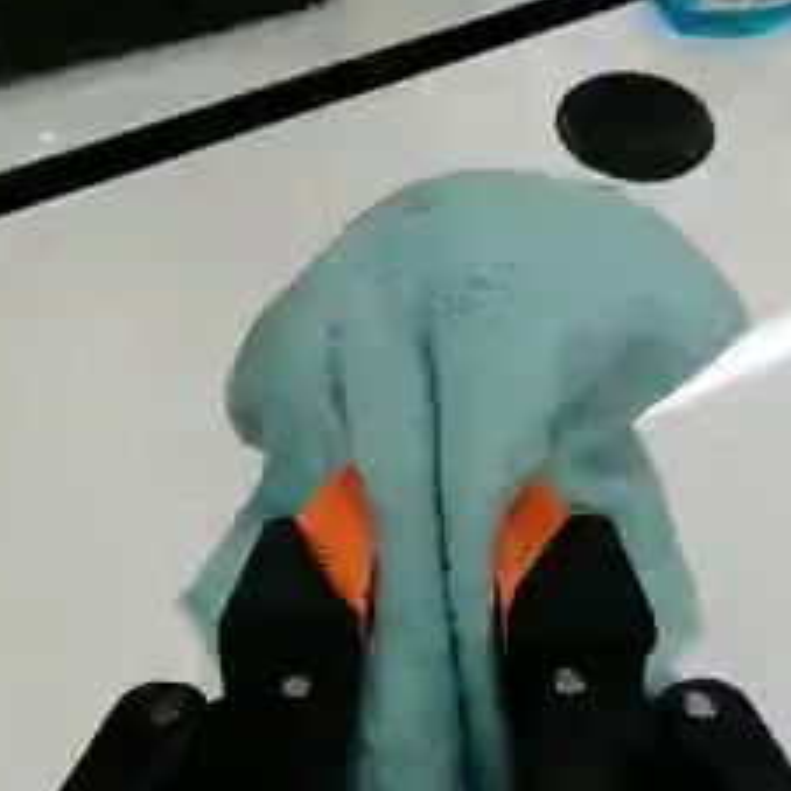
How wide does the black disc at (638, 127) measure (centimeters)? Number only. 9
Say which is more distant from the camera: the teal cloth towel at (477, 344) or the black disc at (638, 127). black disc
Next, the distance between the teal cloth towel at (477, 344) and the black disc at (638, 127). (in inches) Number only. 15
